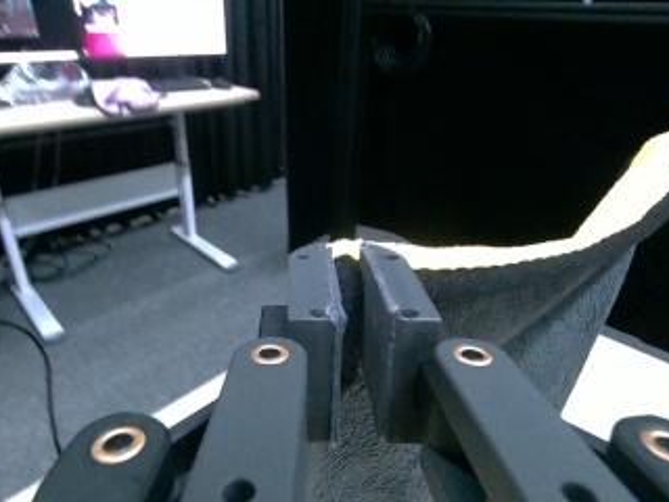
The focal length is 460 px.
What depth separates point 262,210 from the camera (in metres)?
2.704

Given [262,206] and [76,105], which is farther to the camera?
[262,206]

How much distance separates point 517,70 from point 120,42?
4.774 feet

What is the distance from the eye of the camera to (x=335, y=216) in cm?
175.1

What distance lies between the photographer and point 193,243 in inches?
88.29

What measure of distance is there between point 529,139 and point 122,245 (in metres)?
1.892

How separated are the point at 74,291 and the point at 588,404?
193.3 cm

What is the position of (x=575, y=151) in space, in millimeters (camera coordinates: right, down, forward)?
(595, -246, 1163)

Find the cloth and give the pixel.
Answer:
(529, 304)

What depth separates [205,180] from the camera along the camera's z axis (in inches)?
106.49

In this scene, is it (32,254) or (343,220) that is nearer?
(343,220)

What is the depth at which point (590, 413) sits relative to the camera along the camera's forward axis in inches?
18.94

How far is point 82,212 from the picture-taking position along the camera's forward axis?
1.879 meters

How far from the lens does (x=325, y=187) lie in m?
1.741

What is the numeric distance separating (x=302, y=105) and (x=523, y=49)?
2.338 ft

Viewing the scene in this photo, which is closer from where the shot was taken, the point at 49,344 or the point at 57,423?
the point at 57,423

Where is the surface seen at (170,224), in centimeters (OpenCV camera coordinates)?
(-91.5, -14.5, 246.4)

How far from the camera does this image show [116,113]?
1.368 metres
